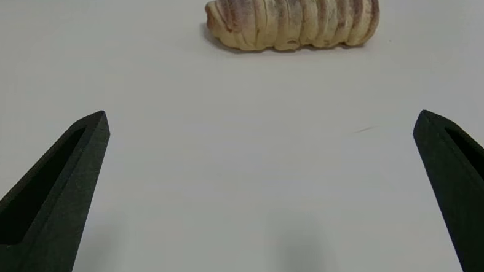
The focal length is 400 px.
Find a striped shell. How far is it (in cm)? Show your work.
Location: (294, 16)
Edge pixels: (207, 21), (378, 10)
Size in pixels = √((378 - 207)² + (21 - 10)²) = 171 px
Actual size ≈ 14.5 cm
Distance from the camera = focal length × actual size / size in pixels = 400 × 14.5 / 171 = 33.9 cm
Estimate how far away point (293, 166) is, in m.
0.25
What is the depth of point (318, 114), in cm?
28.7
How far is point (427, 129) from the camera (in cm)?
11.1
